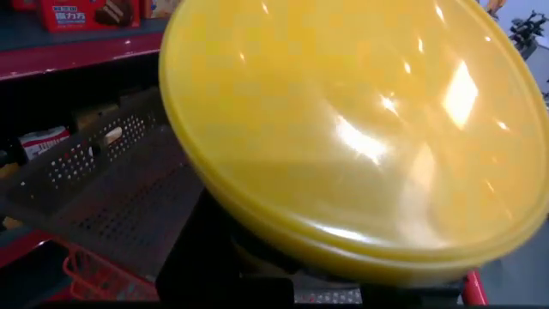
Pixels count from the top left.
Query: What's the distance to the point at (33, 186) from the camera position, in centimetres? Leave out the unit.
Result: 38.0
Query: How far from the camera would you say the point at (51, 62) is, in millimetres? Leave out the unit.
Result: 486
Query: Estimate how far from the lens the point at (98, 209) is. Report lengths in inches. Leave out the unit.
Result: 17.2
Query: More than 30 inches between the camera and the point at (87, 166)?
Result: Nope.
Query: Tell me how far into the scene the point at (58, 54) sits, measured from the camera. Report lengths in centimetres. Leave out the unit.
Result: 49.1
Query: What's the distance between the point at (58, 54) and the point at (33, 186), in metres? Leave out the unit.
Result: 0.247
